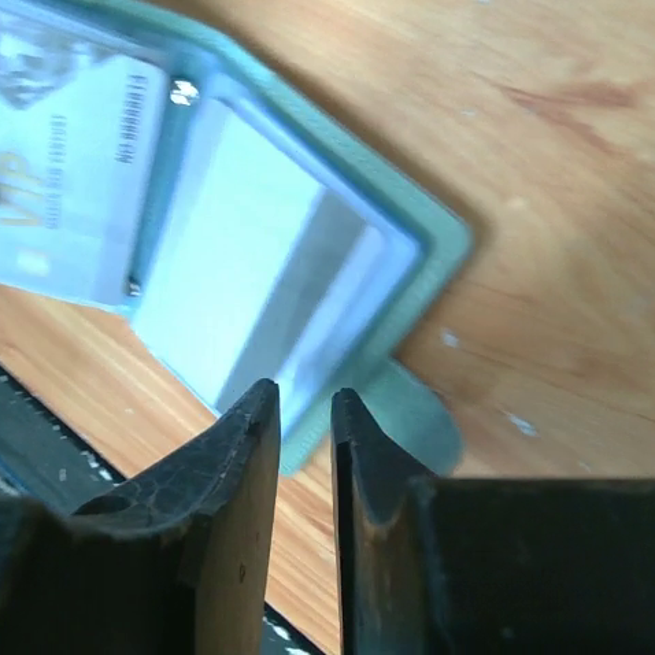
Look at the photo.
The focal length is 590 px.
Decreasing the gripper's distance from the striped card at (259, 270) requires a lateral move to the left.
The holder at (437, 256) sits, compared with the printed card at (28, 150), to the right in the photo.
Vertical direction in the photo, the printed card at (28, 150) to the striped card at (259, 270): down.
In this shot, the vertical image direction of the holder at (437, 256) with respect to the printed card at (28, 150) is down.
